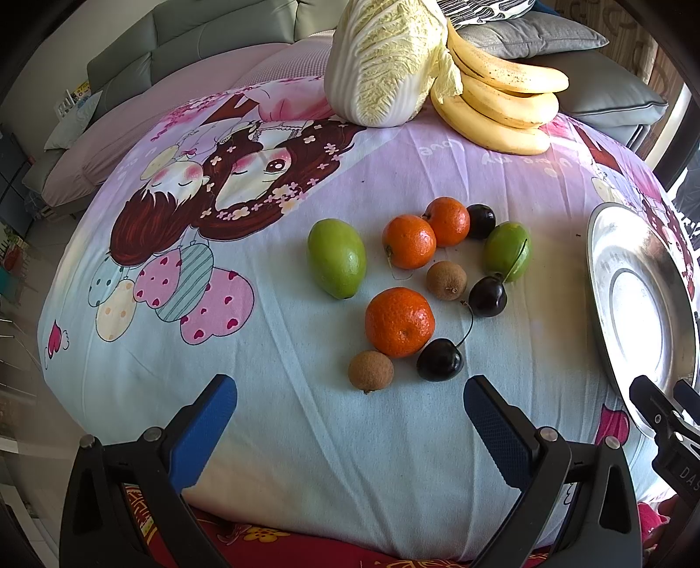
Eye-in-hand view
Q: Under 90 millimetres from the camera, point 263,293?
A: No.
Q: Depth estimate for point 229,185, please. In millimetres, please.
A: I'd estimate 239 millimetres.
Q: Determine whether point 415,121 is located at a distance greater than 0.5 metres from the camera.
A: No.
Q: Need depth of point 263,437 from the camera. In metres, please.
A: Around 0.147 metres.
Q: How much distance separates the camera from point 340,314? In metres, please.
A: Estimated at 0.175 metres.
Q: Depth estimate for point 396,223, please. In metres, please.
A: Close to 0.166 metres.
